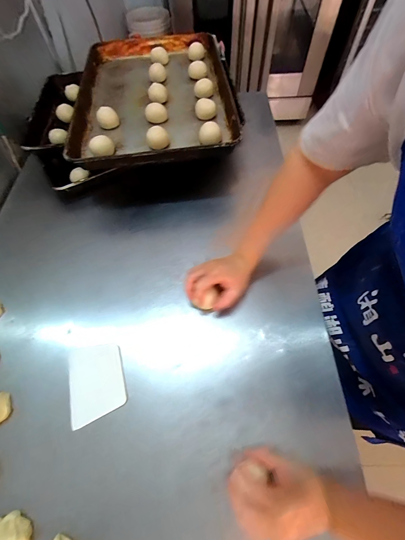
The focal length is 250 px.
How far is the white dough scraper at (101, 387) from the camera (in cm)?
46.6
